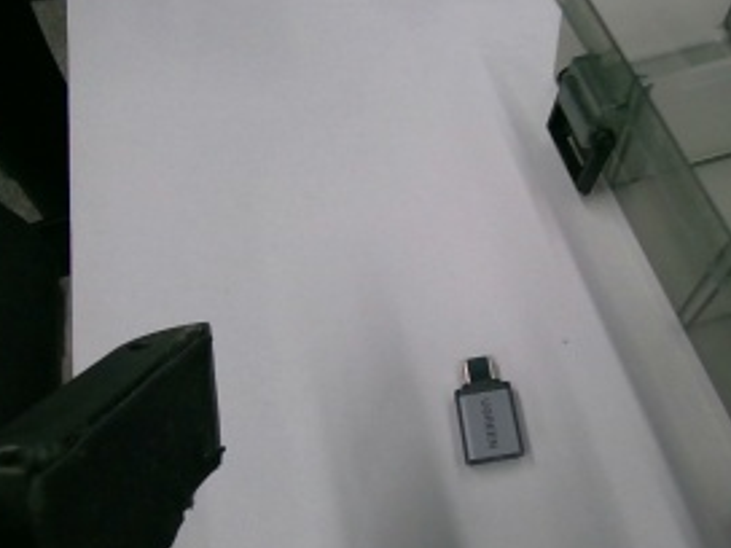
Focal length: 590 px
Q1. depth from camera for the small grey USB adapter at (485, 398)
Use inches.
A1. Estimated at 5.7 in.

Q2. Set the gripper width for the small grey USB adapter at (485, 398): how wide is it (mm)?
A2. About 14 mm, judging by the image.

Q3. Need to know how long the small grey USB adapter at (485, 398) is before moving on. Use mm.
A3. 26 mm end to end.

